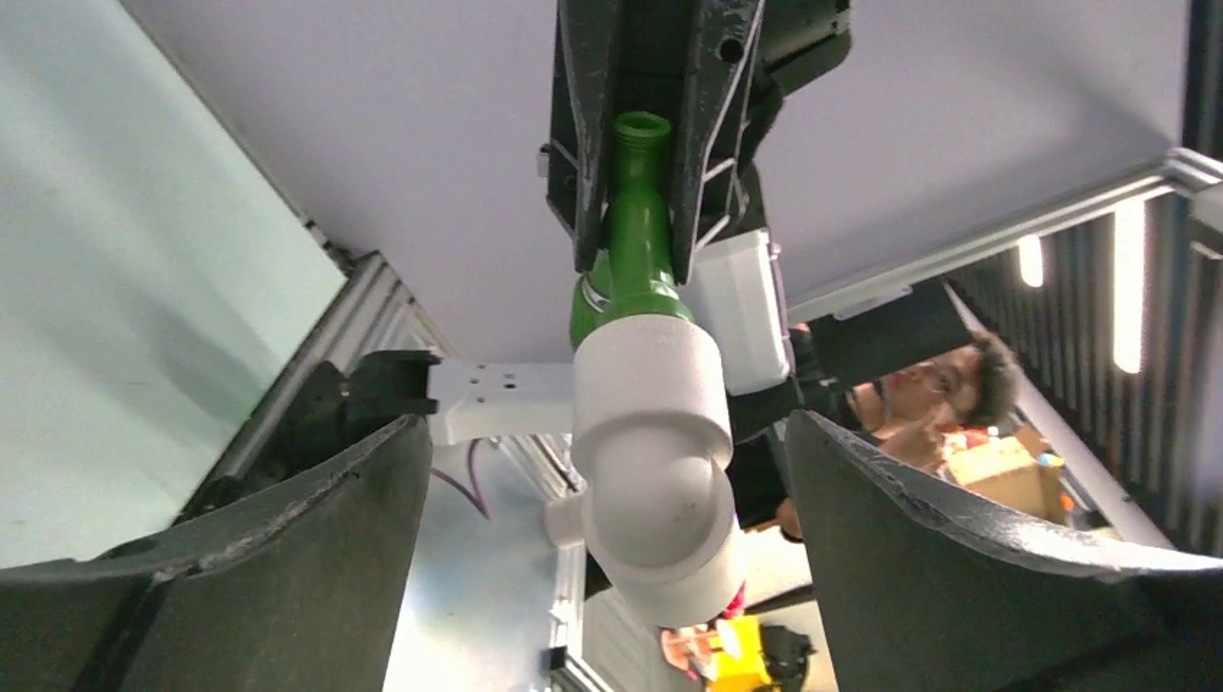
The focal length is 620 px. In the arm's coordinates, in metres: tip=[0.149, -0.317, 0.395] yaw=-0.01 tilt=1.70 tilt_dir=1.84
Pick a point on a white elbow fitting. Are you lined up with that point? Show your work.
White elbow fitting: at (652, 433)
Spot straight below the gripper: (605, 421)
Error right in the image ≈ -0.004 m
Error up in the image ≈ -0.014 m
Image right, in the arm's axes = (cos(yaw), sin(yaw)) = (cos(-0.01), sin(-0.01)) = (1.000, -0.010)
Image up, in the arm's axes = (-sin(yaw), cos(yaw)) = (0.010, 1.000)
Move = error right · image right + error up · image up = -0.004 · (1.000, -0.010) + (-0.014) · (0.010, 1.000) = (-0.004, -0.014) m
Goal = tip + move = (0.149, -0.317) + (-0.004, -0.014) = (0.145, -0.331) m
Length of the move = √((-0.004)² + (-0.014)²) = 0.015 m
Lined up (within 0.02 m)? 0.015 < 0.02, so yes
